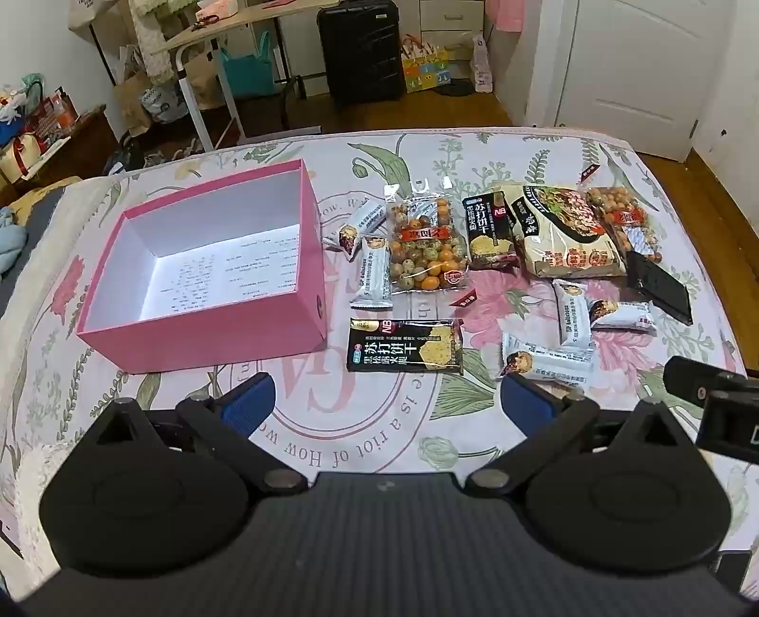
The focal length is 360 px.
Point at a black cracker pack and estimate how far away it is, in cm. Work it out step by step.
Pixel: (406, 345)
Endpoints: (348, 344), (462, 346)
Size in pixels = √((462 − 348)² + (346 − 344)²) = 114 px
True size ≈ 11.8 cm
Distance = focal length × true size ÷ size in pixels = 360 × 11.8 ÷ 114 = 37.3 cm
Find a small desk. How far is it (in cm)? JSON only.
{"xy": [213, 33], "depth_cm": 75.6}
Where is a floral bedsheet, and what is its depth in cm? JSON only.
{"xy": [379, 441], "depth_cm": 32.2}
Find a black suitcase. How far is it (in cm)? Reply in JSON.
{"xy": [360, 48], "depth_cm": 134.0}
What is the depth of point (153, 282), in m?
0.461
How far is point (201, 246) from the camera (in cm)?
49.1
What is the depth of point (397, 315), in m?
0.398
